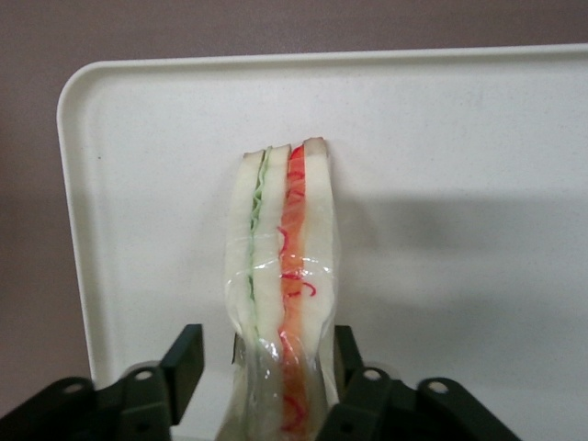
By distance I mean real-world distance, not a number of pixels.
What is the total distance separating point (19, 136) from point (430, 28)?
0.25 metres

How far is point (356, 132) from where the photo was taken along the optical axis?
0.19 m

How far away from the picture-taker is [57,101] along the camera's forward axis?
0.22m

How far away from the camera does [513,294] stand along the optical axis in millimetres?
191

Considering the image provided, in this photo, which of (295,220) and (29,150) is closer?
(295,220)

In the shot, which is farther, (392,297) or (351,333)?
(392,297)

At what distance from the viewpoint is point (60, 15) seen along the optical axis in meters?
0.20

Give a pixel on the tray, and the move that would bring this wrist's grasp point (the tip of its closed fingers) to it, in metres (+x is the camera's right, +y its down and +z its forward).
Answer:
(459, 138), offset (0.095, -0.096, 0.016)

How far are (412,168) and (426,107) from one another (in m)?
0.03

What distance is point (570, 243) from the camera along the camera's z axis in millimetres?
181

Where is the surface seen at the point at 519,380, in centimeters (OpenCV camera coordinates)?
(12.6, 8.8, 20.1)

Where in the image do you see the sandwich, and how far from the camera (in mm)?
(279, 256), 143 mm

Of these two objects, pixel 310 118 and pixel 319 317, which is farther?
pixel 310 118

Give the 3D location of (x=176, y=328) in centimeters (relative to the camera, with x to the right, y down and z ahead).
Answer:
(-7.8, 6.7, 23.1)

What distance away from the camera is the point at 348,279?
20.5 centimetres

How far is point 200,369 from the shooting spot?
0.500 feet

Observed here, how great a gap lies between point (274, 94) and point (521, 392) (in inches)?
8.55

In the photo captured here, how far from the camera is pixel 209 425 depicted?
0.796 feet

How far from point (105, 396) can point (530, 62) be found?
0.22 metres
